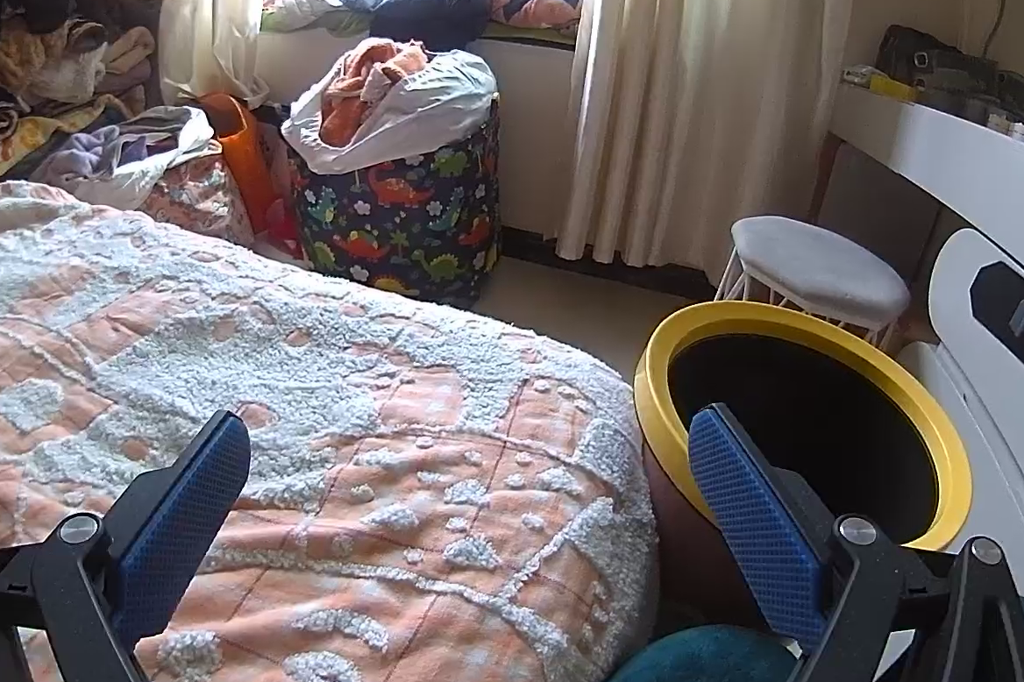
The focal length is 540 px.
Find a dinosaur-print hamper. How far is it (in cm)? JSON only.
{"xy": [416, 225], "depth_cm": 120.5}
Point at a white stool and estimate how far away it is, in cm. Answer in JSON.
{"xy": [811, 269], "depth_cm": 72.4}
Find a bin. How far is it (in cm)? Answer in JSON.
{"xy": [830, 411], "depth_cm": 38.1}
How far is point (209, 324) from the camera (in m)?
0.35
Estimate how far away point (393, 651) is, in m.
0.17
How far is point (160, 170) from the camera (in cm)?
116.4
